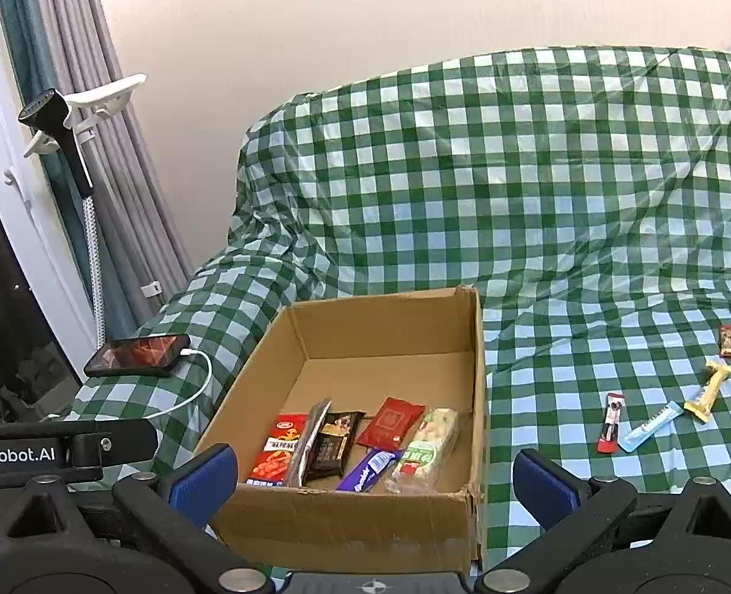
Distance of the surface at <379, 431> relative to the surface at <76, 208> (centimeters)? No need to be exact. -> around 86 cm
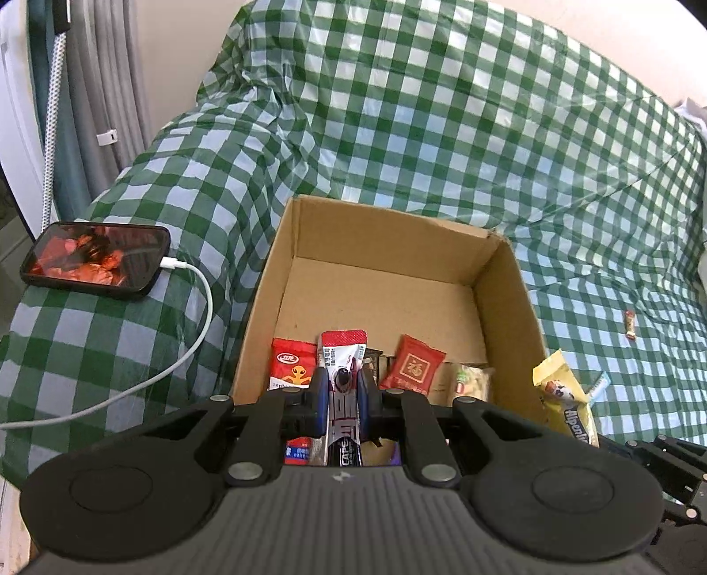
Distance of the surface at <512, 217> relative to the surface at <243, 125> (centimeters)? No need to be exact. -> around 49 cm
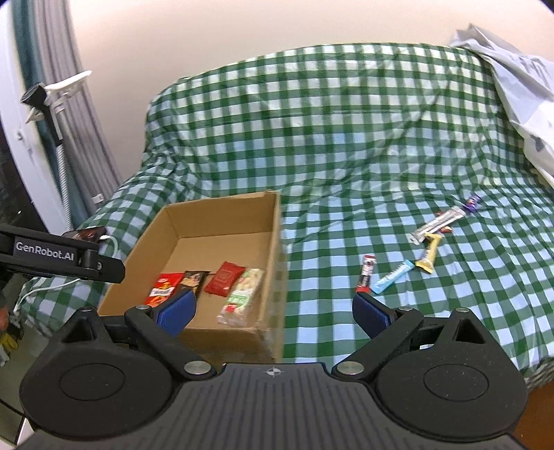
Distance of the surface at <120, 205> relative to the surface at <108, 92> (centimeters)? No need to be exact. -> around 68 cm
